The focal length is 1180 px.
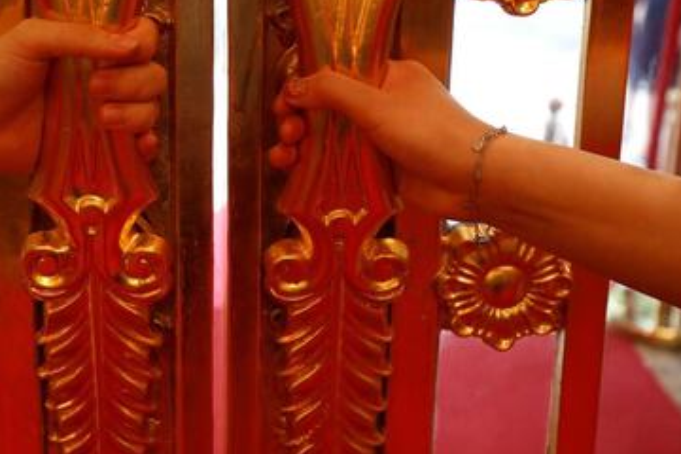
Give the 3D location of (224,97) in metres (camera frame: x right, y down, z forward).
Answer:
(-0.09, -0.10, 0.92)

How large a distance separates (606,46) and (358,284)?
26 cm

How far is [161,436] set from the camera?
38.5 inches

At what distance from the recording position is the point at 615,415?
1.38 meters

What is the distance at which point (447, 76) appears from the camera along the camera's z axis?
0.90m

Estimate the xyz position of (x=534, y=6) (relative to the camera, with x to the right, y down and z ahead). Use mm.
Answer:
(140, -161, 883)

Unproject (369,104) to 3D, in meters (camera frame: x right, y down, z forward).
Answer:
(0.02, -0.09, 0.86)

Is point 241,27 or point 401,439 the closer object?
point 241,27

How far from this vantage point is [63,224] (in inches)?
34.9

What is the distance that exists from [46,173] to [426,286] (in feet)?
1.03

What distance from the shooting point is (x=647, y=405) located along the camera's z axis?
4.73ft

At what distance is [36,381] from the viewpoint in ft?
3.09

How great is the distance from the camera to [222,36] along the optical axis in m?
0.95

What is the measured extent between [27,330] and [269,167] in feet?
0.77

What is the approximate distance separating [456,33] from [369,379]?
285mm

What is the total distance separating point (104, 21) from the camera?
32.2 inches

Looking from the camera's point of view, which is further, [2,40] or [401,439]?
[401,439]

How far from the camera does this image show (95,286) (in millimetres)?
907

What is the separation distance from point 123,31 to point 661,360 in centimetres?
129

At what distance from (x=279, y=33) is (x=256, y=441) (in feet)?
1.12
